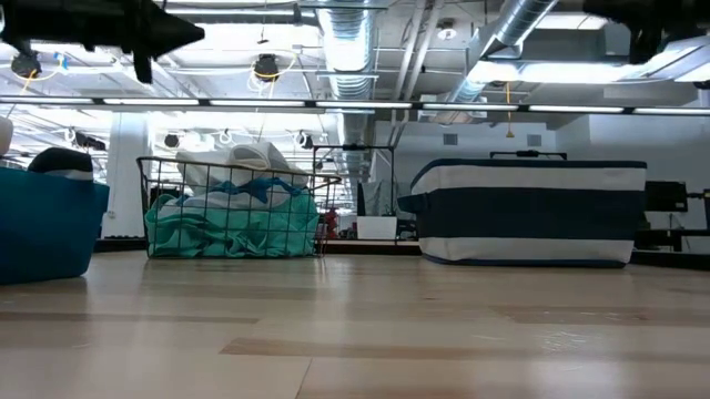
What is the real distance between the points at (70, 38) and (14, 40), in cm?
5.4
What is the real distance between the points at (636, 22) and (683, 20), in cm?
4.5
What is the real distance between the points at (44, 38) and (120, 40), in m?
0.082
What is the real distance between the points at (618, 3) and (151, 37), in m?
0.590
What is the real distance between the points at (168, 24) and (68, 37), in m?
0.117
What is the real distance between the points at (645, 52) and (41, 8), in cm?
76.1
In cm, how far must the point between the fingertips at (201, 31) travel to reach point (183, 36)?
2.9
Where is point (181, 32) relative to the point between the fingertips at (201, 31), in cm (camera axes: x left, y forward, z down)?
1.7, -2.5, 1.3
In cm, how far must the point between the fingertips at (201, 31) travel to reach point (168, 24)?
4.5
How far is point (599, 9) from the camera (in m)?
0.461
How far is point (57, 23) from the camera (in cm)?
43.7
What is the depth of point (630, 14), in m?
0.450
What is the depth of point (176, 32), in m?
0.495
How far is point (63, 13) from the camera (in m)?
0.439
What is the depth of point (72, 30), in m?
0.447
